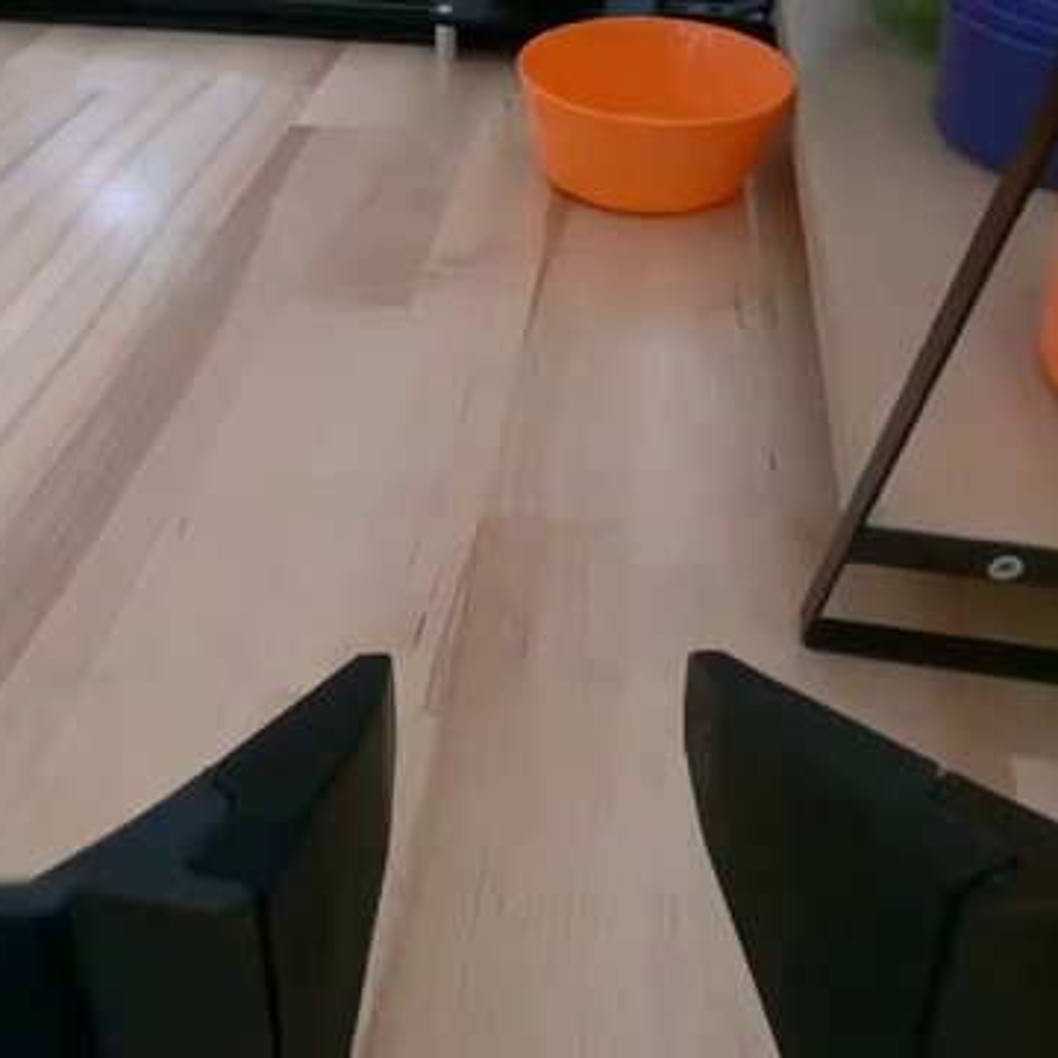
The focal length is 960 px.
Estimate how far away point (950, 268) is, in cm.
30.0
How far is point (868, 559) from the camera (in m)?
0.225
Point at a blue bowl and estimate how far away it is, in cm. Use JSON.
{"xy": [991, 69], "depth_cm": 32.4}
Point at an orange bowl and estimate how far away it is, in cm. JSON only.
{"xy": [659, 92], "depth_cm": 45.3}
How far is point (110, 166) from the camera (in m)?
0.443
